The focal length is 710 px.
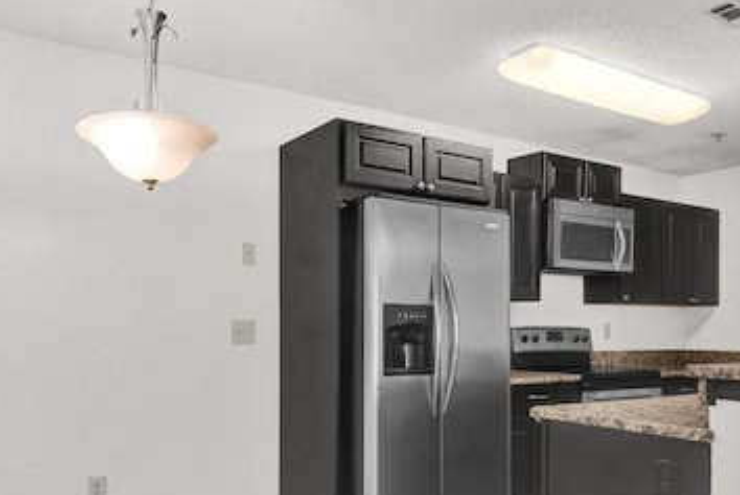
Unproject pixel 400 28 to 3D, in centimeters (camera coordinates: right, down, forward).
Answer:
(14, -94, 319)

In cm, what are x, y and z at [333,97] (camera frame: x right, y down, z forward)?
(-20, -84, 415)

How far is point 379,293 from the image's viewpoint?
322cm

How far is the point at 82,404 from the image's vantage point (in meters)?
3.26

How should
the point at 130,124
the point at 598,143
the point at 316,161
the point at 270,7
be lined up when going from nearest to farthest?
the point at 130,124, the point at 270,7, the point at 316,161, the point at 598,143

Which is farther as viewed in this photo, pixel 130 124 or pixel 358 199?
pixel 358 199

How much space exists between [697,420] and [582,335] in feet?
10.4

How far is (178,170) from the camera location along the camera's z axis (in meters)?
2.50

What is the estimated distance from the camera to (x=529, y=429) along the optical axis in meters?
3.89

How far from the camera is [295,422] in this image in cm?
360

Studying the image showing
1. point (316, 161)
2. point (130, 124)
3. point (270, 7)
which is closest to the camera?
point (130, 124)

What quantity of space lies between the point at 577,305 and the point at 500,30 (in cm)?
260

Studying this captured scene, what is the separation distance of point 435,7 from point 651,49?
3.59 ft

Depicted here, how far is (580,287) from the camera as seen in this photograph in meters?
5.20

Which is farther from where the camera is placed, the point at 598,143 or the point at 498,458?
the point at 598,143

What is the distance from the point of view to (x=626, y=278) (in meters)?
5.14

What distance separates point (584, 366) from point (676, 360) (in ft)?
3.93

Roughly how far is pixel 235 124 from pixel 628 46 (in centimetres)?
199

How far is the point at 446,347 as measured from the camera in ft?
11.0

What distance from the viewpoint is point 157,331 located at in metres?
3.49

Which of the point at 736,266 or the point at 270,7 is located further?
the point at 736,266

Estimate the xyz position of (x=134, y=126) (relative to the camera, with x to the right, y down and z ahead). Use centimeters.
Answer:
(-74, -38, 232)

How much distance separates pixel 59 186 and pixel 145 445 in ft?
4.20
